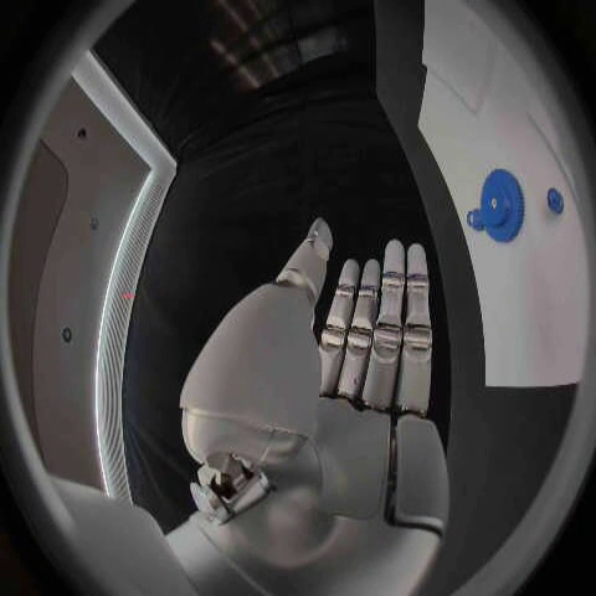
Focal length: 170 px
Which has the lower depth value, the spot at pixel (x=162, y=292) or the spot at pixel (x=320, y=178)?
the spot at pixel (x=320, y=178)
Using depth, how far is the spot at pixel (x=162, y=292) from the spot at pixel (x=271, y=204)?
~842 mm
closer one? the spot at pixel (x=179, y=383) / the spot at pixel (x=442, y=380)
the spot at pixel (x=442, y=380)
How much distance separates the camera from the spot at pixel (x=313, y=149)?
~795 mm
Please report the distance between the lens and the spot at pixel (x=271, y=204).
~781 mm
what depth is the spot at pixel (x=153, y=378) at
~776 mm
